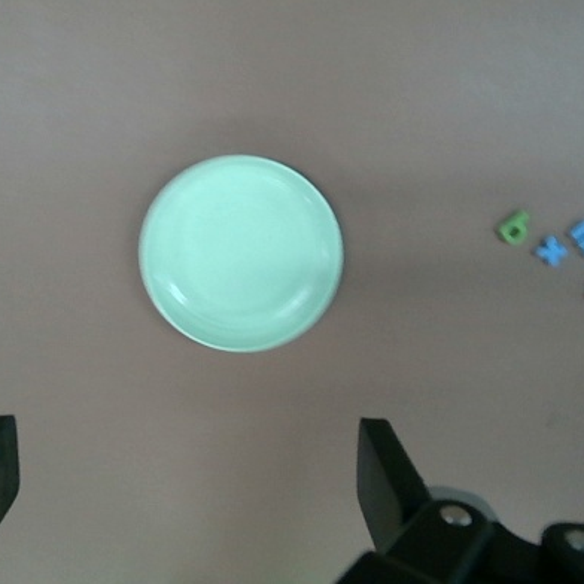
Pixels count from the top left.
Side of the green plate seen at (242, 251) with respect to the end effector: left or right? Answer in JSON.
Answer:
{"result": "right"}
How much reach is still needed along the approach axis to get level with the green plate seen at (242, 251)? Report lengths in cm. Answer in JSON.
Answer:
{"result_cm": 43.5}
In the tool frame, what's the up-or-down component of the offset to the green plate seen at (242, 251) from the tool axis? Report lengths in cm. Answer in JSON. Count down as positive.
Answer:
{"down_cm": -0.5}
